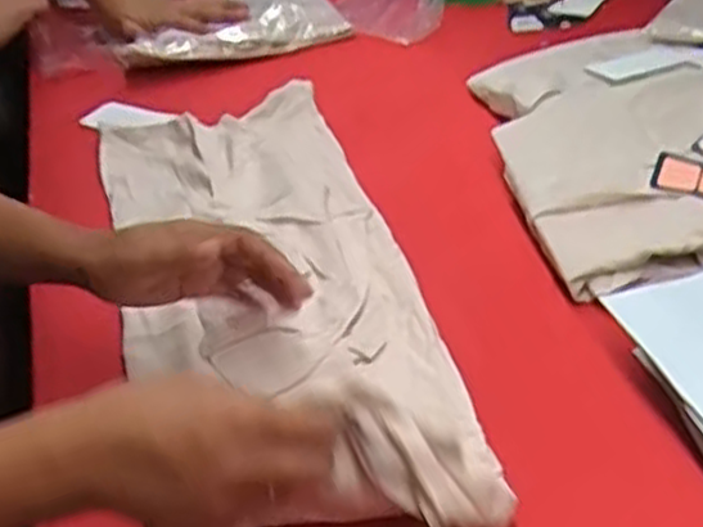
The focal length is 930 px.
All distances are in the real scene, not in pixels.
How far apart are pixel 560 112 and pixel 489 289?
0.671 ft

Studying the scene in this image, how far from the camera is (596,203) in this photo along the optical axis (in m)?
0.71

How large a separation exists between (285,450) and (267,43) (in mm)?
743

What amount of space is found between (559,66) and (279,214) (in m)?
0.32

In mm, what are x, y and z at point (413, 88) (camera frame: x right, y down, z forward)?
(67, -188, 1002)

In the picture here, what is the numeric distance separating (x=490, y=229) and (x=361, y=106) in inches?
7.82

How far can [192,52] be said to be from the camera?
3.487 feet

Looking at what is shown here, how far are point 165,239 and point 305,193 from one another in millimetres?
176

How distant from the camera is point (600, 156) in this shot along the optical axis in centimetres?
73.4

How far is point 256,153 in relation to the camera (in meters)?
0.83

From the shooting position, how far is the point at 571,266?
662 mm

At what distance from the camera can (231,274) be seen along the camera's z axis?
64.2 cm

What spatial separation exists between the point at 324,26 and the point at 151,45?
20.4cm

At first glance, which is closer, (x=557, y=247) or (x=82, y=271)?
(x=82, y=271)

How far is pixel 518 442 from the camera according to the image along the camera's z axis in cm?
55.4

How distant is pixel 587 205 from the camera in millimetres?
709

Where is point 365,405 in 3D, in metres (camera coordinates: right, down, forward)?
(0.007, 0.071, 0.466)

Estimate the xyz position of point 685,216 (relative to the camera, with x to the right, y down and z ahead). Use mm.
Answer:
(248, -35, 676)

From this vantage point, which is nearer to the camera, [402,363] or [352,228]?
[402,363]

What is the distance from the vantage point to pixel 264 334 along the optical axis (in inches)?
25.85

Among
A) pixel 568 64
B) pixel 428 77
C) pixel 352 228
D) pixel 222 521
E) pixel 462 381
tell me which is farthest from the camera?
pixel 428 77

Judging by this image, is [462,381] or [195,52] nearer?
[462,381]

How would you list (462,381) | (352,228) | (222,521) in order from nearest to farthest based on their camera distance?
(222,521) < (462,381) < (352,228)
